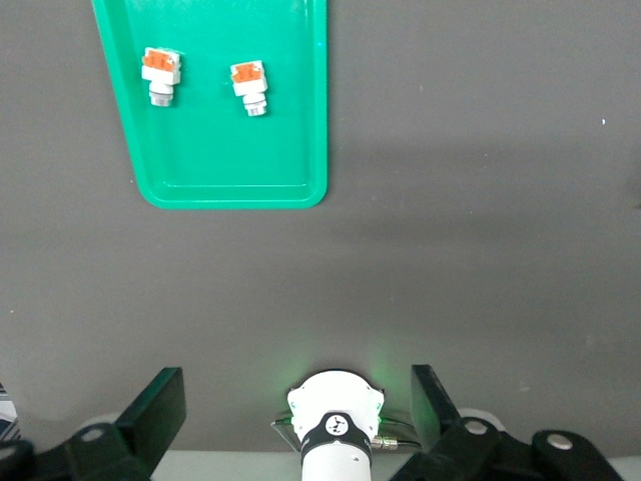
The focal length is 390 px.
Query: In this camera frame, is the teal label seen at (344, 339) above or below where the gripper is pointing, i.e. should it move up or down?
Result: Not found.
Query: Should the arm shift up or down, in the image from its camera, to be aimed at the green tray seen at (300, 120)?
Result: up
